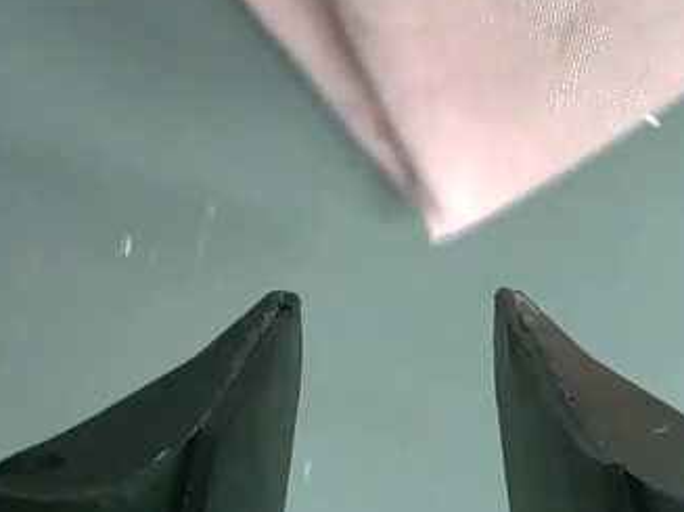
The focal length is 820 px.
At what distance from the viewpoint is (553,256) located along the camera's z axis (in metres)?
0.236

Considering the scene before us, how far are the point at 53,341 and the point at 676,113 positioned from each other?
6.97 inches

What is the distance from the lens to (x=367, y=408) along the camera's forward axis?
24.3 cm

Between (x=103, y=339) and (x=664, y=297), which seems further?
(x=664, y=297)

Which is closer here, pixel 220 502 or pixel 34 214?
pixel 220 502

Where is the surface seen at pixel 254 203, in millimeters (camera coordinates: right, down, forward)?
(-21, -13, 200)

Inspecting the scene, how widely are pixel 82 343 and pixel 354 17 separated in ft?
0.337

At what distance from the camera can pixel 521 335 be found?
0.391ft

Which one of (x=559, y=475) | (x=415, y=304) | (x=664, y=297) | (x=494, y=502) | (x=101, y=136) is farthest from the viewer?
(x=494, y=502)

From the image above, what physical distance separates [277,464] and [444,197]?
0.100 m

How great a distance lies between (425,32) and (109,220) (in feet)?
0.277

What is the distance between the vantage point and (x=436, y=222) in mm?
214

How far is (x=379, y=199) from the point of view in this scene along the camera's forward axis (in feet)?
0.689

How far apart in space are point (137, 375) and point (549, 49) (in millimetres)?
133

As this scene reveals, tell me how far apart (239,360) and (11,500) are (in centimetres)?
6.6

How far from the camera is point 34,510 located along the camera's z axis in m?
0.047

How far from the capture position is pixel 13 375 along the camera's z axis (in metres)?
0.204

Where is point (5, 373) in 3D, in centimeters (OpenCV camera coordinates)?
(-8.1, 2.8, 20.3)

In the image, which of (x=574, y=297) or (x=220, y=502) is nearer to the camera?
(x=220, y=502)

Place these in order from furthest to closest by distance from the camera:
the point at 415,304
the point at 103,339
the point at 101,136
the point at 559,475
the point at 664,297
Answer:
the point at 664,297
the point at 415,304
the point at 103,339
the point at 101,136
the point at 559,475

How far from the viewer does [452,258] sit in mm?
226

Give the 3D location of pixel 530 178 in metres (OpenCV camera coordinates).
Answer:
(0.051, -0.021, 0.217)

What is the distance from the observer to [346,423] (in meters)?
0.243
